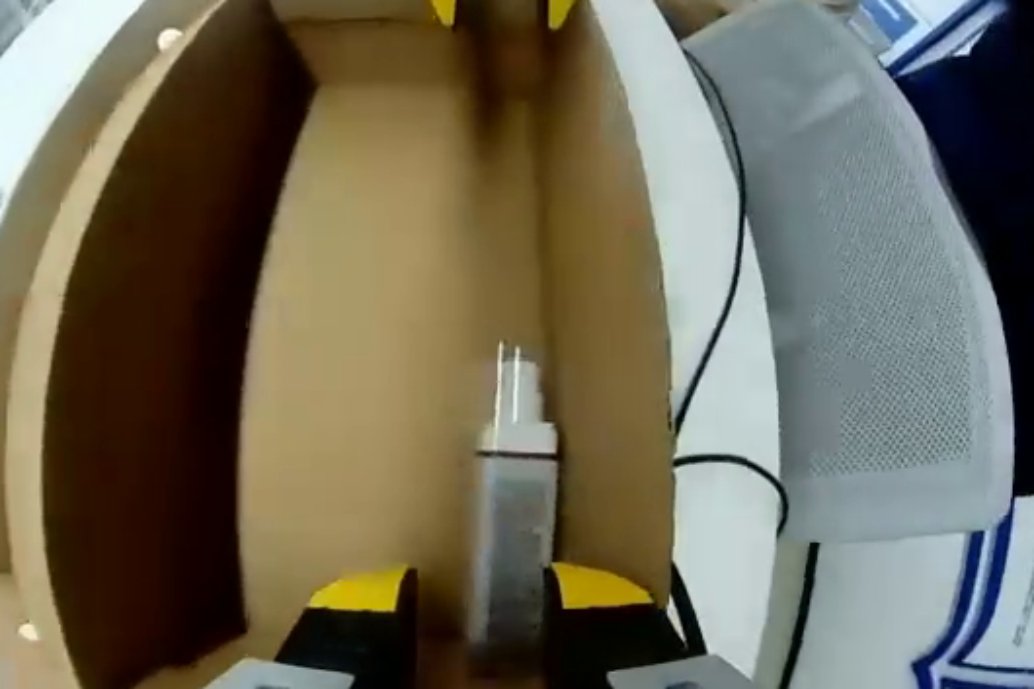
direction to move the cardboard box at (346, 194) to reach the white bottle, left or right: right
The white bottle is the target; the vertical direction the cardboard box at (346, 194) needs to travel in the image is down.
